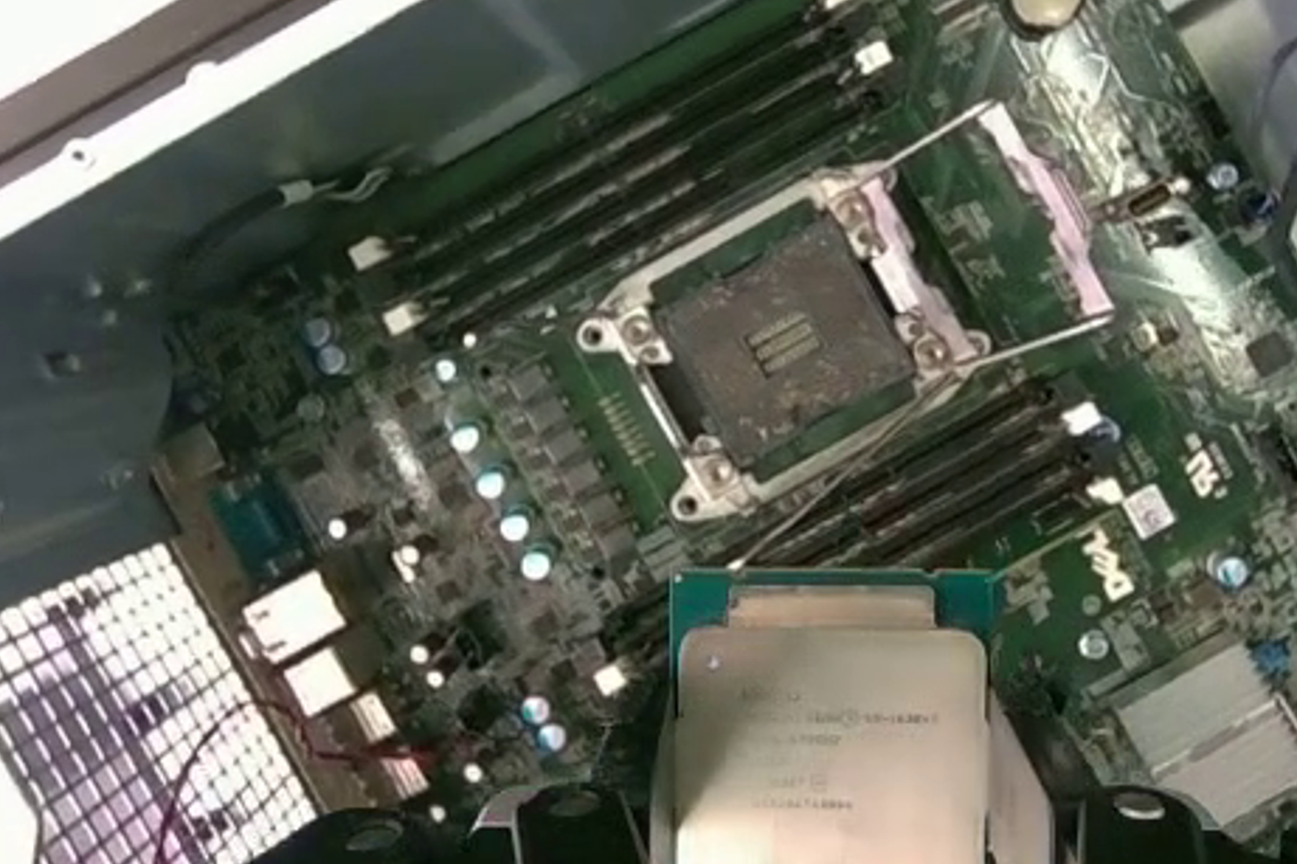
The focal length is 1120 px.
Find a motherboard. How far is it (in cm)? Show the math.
Pixel: (887, 274)
Edge pixels: (384, 764), (1287, 299)
Size in pixels = sqrt((1287 - 384)^2 + (764 - 299)^2) = 1016 px
Physical size ≈ 28.9 cm
Depth = focal length * physical size / size in pixels = 1120 * 28.9 / 1016 = 31.9 cm
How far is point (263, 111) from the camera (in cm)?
21.4
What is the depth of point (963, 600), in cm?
16.1
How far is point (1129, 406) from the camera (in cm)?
32.4
